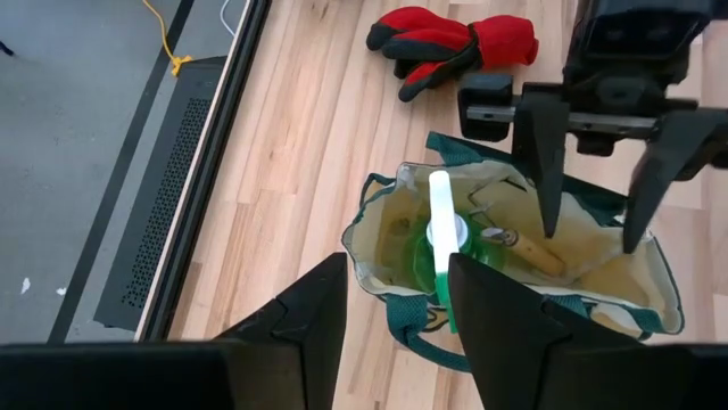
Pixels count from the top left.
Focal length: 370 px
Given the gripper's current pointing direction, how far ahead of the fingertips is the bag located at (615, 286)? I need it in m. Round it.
about 0.11 m
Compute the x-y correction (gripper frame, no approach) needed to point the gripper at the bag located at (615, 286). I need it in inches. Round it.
right 6 in, down 3 in
